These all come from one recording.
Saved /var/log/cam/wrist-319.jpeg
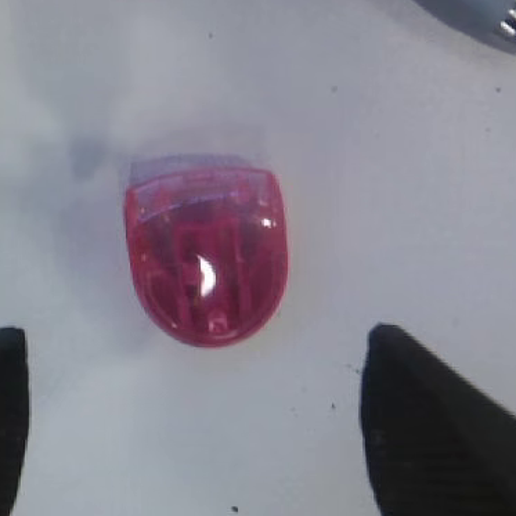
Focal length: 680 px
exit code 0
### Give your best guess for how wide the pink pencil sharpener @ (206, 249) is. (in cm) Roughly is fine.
About 4 cm, judging by the image.

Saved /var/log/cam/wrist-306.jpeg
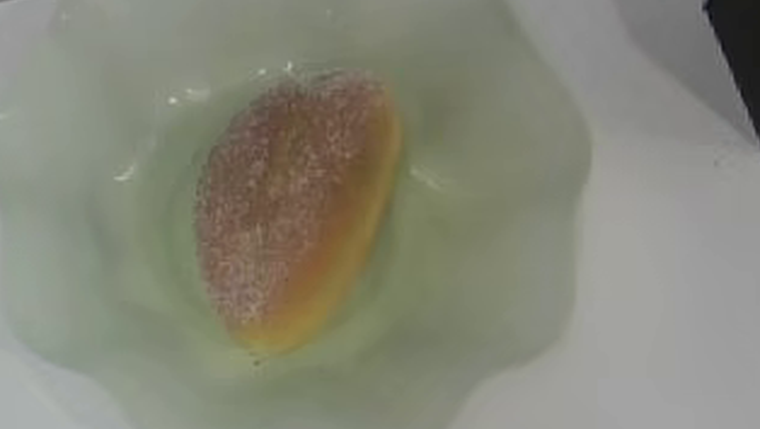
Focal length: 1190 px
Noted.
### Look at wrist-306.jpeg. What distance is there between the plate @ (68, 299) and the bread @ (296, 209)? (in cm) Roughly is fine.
Looks like 9 cm.

